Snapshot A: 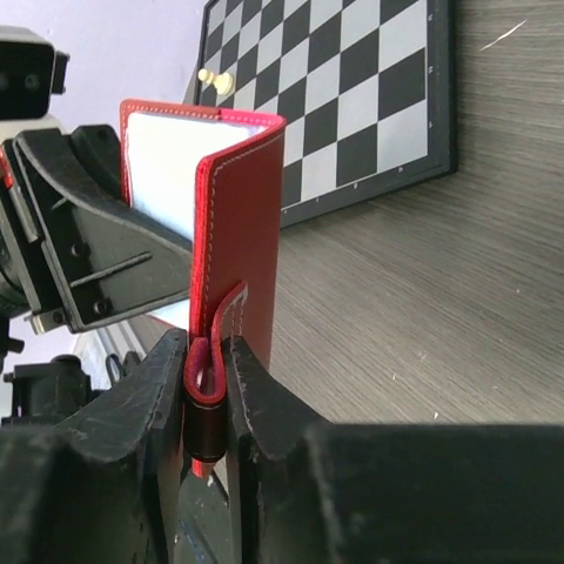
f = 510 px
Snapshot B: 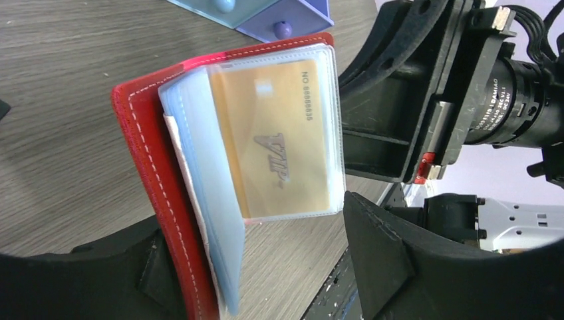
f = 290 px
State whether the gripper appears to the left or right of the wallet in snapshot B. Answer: Right.
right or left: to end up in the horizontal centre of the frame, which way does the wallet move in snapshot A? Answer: Right.
